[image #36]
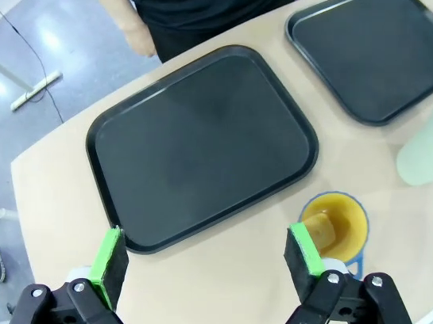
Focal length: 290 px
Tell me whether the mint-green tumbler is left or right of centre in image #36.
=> right
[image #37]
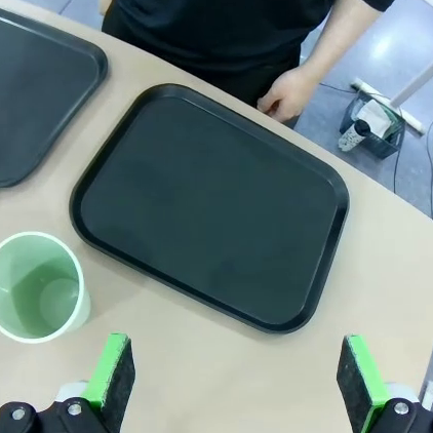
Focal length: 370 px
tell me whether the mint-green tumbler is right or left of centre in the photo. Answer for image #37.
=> left
